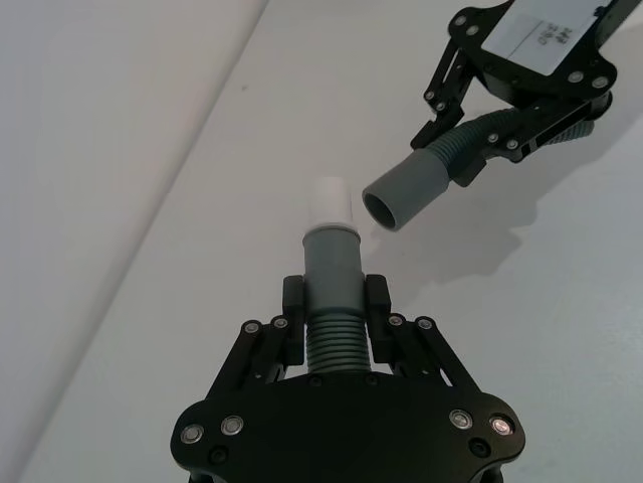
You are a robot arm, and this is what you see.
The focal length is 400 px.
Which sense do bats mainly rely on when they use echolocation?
They mainly rely on hearing, listening for the echoes of their own calls.

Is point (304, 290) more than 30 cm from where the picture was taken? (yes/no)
no

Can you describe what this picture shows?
Two black robot grippers each hold a ribbed grey hose with a smooth end, one of which has a white piece sticking out of it, against a pale surface.

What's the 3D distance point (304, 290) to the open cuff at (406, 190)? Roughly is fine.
approximately 6 cm

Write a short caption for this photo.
Two robot grippers holding grey hoses

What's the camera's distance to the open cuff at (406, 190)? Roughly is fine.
approximately 17 cm

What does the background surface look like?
Plain, smooth and whitish

